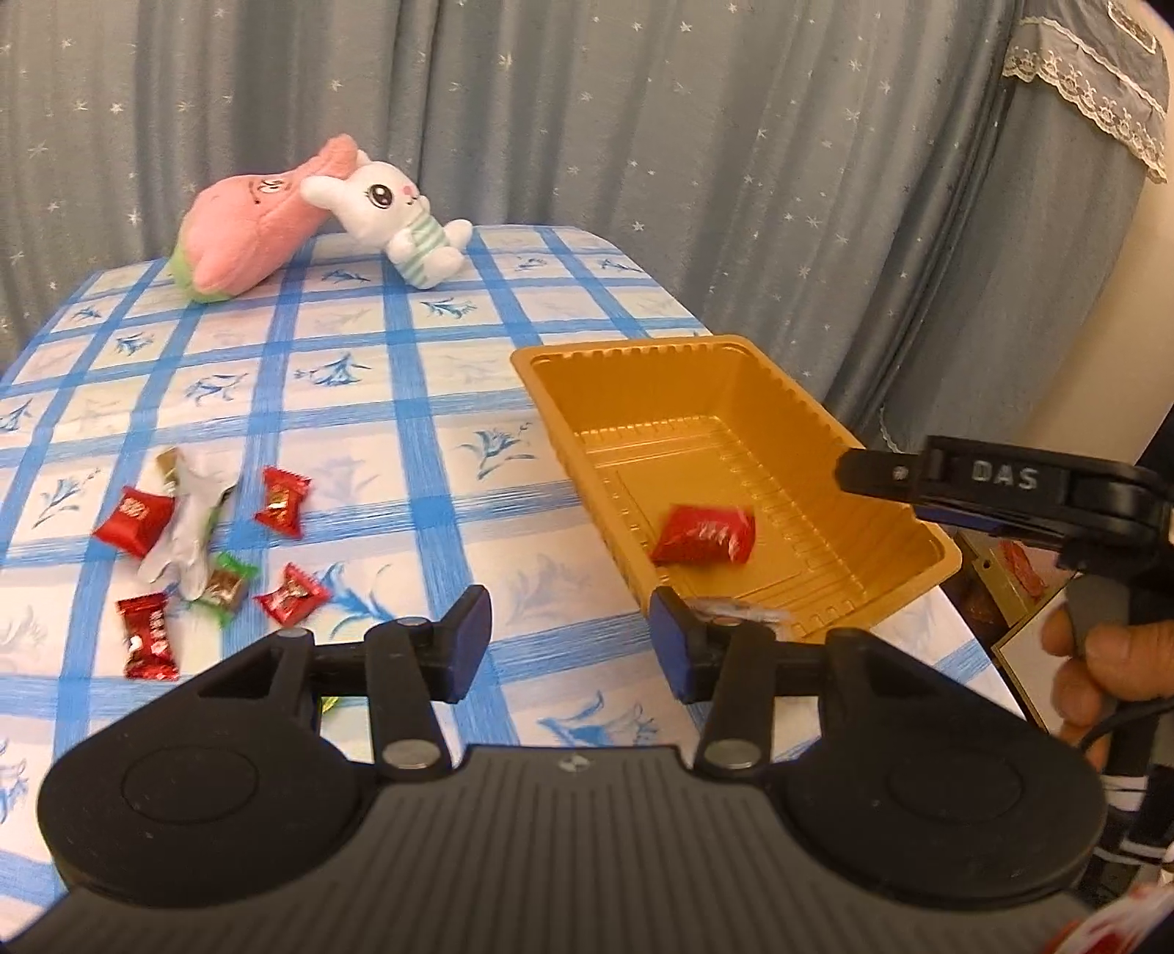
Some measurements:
Query: Swiping on a touchscreen showing this image from the red snack pack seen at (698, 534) straight over to the pink plush seen at (242, 227), would the swipe go right or left?
Result: Left.
Query: Which of the white rabbit plush seen at (381, 207) or the red snack pack could a straight wire from the camera reach using the shorter length?
Result: The red snack pack.
Query: Discarding the one that sits lower in the picture, which of the red snack pack or the pink plush seen at (242, 227) is kept?
Result: The pink plush.
Query: Which would a lidar pulse from the camera bounce back from later: the white rabbit plush seen at (381, 207) or the red snack pack?
Result: The white rabbit plush.
Query: Which side of the white rabbit plush seen at (381, 207), left or right in the image, would need padding to protect it from a sideways knock against the red snack pack?
Result: Right.
Query: To hold on to the white rabbit plush seen at (381, 207) for as long as possible while panning, which way should the camera go, left or right?
Result: Left.
